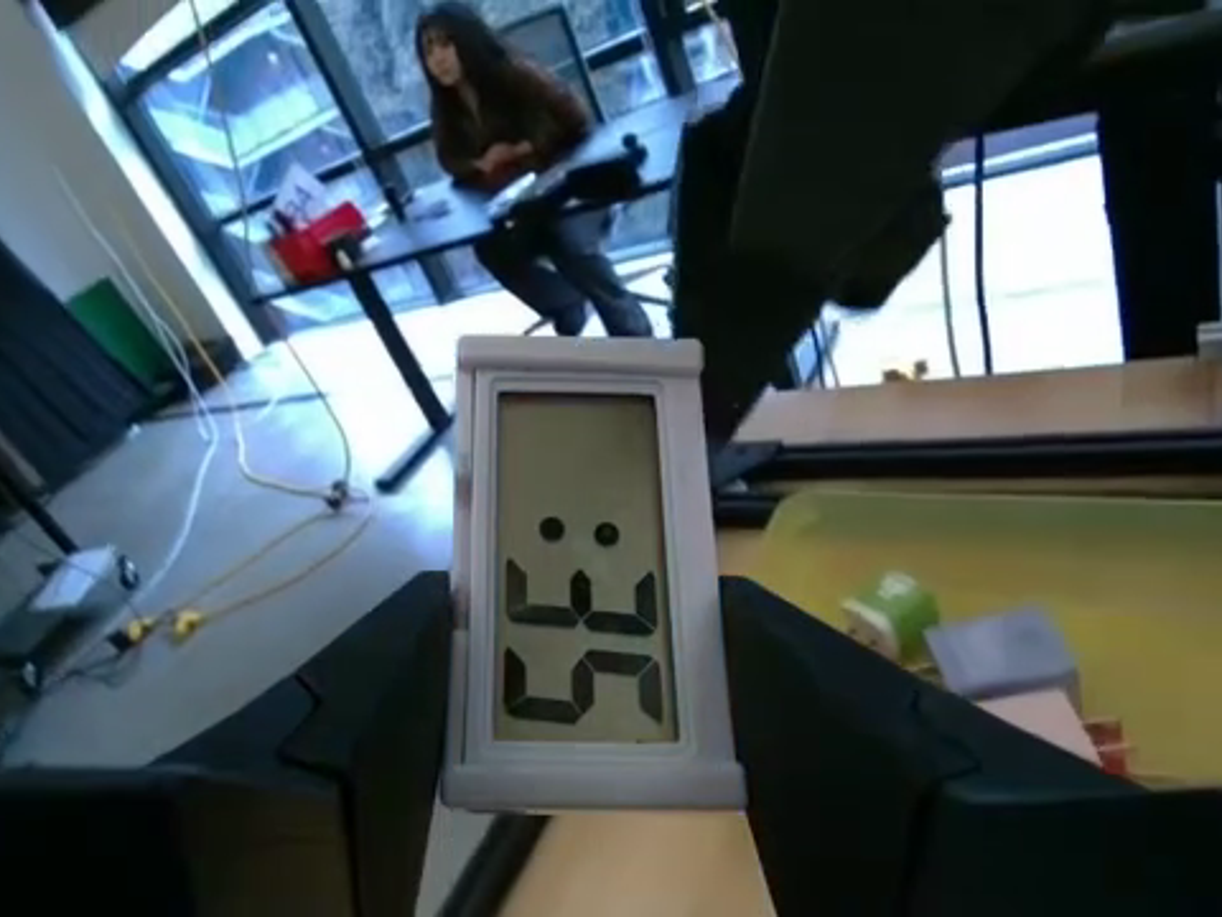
viewer distance to the small white clock at (586,689) (cm) = 9.9
the small white digital display at (581,594) distance to camera (cm) = 10.4
real length of the small white clock at (586,689) (cm) = 6.0
the small white digital display at (581,594) span across (cm) = 2.1
the small white clock at (586,689) measured width (cm) = 3.3
length (the small white digital display at (581,594)) (cm) = 4.5
real distance the small white clock at (586,689) to the small white digital display at (581,594) (cm) = 1.2
